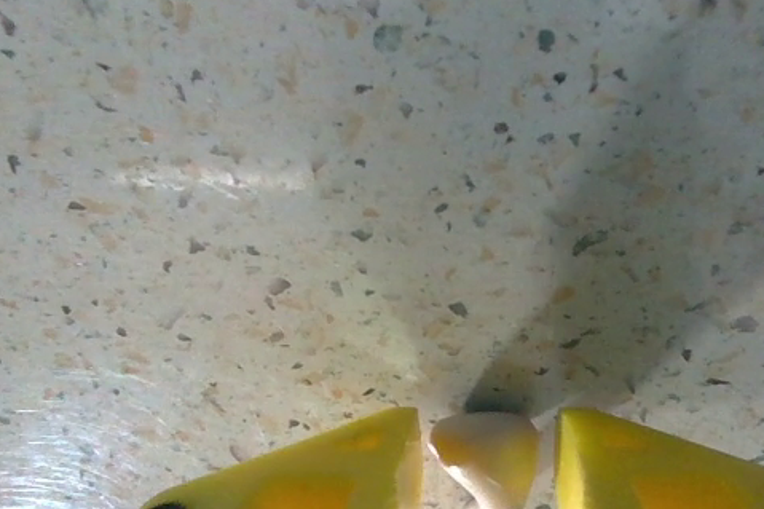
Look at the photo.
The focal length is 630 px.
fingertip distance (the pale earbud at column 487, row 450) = 0.4 centimetres
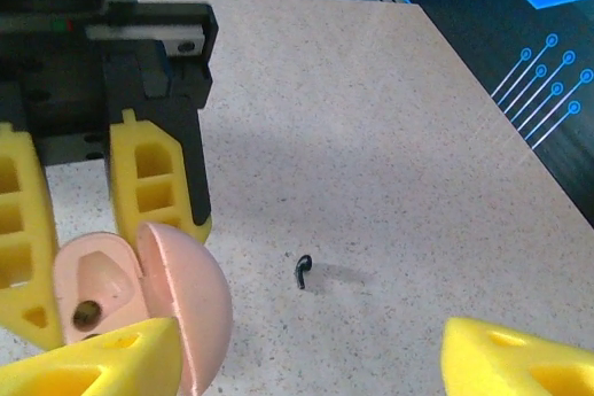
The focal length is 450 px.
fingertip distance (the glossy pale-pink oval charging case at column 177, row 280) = 3.6 centimetres
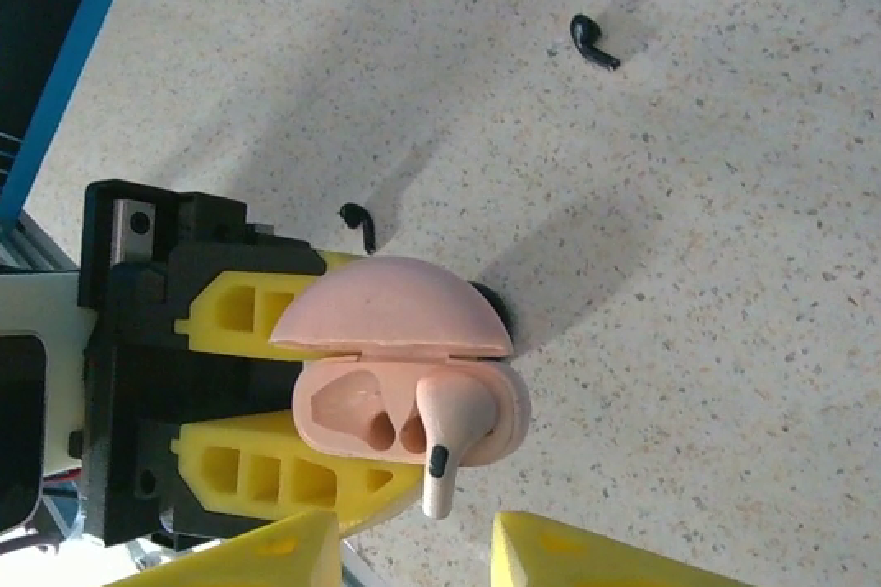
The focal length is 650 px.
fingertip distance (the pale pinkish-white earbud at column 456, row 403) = 3.1 centimetres
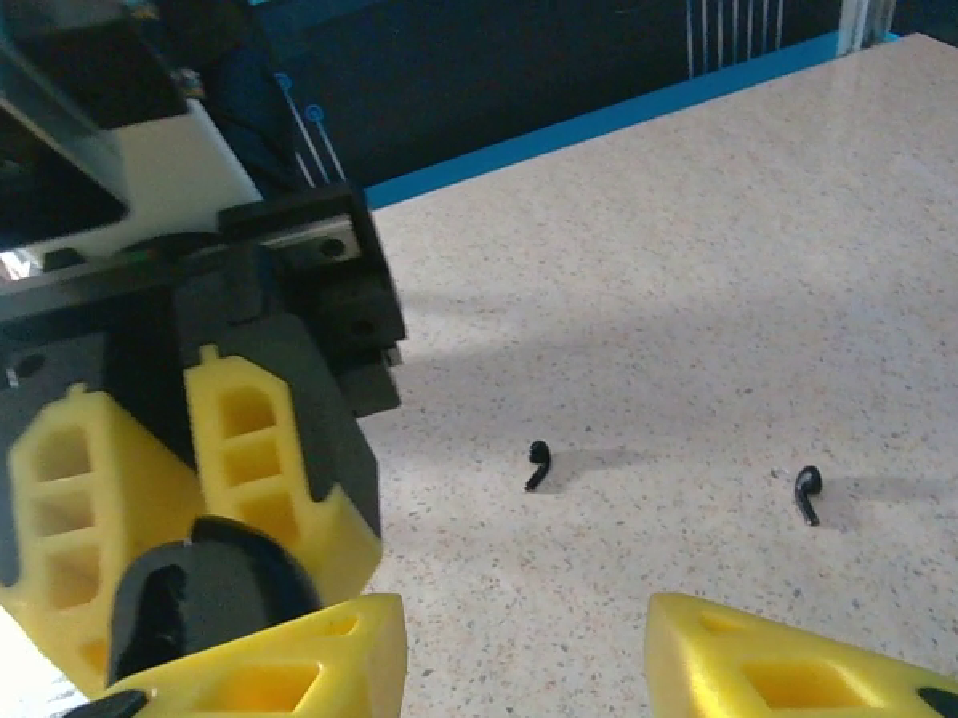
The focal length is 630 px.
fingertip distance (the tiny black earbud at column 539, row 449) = 29.8 centimetres
